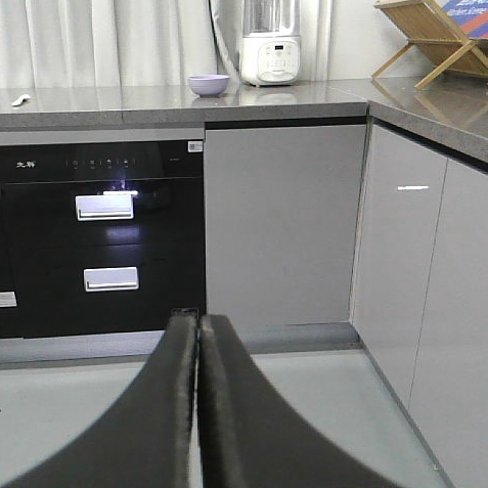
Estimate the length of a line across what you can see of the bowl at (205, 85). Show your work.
Physical size ~ 11.2 cm
Endpoints: (189, 85), (226, 85)
Size in the image = 226 - 189 = 37 px
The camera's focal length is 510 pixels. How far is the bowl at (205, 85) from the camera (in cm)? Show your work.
Distance = focal length * physical size / size in the image = 510 * 11.2 / 37 = 154.4 cm
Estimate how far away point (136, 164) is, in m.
1.44
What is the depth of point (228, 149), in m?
1.44
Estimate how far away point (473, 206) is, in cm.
96.0
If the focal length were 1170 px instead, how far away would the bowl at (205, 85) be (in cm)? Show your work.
Distance = focal length * physical size / size in the image = 1170 * 11.2 / 37 = 354.2 cm
